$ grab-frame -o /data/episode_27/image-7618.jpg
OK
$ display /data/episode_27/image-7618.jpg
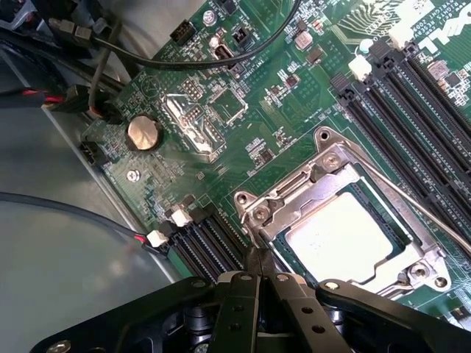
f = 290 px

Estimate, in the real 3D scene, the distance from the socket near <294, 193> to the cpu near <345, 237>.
34 millimetres
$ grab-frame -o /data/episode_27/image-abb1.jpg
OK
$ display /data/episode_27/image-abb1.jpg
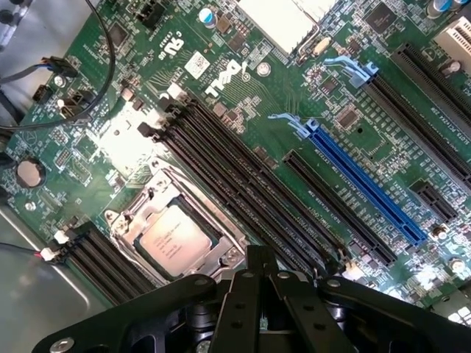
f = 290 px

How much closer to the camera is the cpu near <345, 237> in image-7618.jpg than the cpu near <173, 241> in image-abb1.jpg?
52 millimetres
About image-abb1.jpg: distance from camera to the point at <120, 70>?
191 millimetres
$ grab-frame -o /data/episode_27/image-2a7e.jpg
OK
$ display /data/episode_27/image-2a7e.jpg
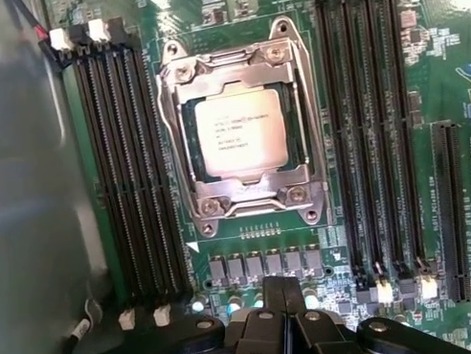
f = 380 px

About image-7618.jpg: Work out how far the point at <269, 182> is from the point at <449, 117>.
91 millimetres
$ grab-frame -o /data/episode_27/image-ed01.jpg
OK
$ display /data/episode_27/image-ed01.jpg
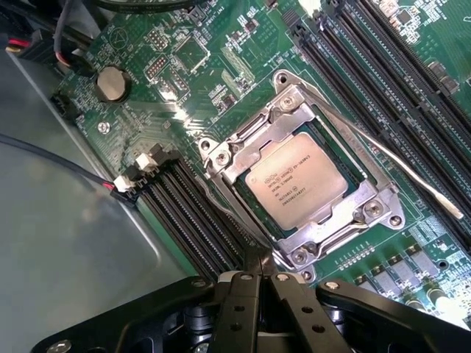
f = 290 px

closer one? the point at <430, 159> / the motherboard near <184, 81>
the point at <430, 159>
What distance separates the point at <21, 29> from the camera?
203 millimetres
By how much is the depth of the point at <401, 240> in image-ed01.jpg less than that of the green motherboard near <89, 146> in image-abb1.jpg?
57 millimetres
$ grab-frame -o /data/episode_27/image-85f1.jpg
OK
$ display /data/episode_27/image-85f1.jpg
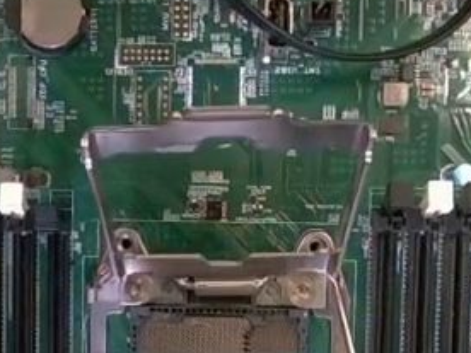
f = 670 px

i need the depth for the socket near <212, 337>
191 millimetres
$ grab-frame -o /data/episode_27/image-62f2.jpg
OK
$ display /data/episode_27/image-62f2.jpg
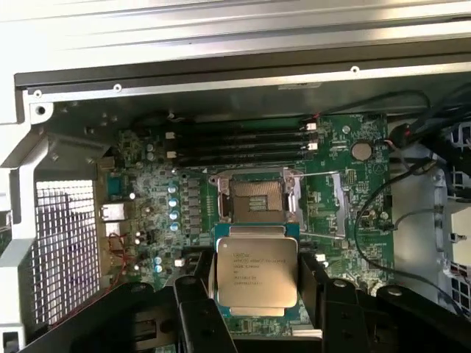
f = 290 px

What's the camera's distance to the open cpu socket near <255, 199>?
313 millimetres
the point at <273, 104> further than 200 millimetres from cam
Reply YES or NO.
YES
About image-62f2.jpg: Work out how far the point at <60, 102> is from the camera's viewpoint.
177 millimetres
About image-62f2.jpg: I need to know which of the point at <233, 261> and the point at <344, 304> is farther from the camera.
the point at <233, 261>
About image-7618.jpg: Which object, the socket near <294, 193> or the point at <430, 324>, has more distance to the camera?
the socket near <294, 193>
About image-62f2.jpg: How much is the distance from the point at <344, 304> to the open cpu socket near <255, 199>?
224 millimetres
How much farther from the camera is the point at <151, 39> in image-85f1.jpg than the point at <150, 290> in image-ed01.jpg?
43 millimetres
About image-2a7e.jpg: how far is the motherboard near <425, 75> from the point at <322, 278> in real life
113 millimetres
